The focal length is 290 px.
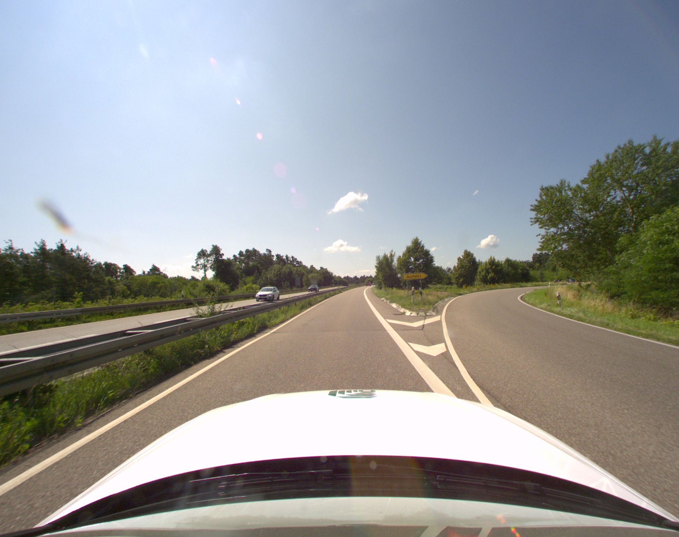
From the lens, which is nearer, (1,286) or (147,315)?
(1,286)

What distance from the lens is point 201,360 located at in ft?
20.0

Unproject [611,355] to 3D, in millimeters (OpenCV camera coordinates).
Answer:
(5633, 1766, 5714)

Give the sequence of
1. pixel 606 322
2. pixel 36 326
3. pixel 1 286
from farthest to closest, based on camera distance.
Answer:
1. pixel 606 322
2. pixel 36 326
3. pixel 1 286

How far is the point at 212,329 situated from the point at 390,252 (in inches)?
1561

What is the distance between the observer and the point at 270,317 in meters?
11.6

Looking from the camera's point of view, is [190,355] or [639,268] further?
[639,268]

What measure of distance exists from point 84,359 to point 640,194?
4019 cm

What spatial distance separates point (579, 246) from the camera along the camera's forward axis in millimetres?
34335

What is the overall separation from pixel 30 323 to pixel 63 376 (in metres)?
4.45

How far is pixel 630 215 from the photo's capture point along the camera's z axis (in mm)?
26571

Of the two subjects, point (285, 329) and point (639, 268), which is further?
point (639, 268)

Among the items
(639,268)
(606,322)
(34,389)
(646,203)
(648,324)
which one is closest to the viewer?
(34,389)

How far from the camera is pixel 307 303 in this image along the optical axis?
69.7 feet

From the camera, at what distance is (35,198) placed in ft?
22.1

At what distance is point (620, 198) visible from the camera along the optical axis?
3189cm

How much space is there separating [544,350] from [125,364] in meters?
8.35

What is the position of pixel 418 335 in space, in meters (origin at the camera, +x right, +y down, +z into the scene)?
(2.33, 1.94, 8.34)

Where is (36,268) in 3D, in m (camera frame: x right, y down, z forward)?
(-6.82, 0.01, 6.69)

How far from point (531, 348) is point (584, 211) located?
1603 inches

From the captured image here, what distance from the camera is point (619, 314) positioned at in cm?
1202

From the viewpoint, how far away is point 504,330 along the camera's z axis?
8801mm

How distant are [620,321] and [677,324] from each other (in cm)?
192
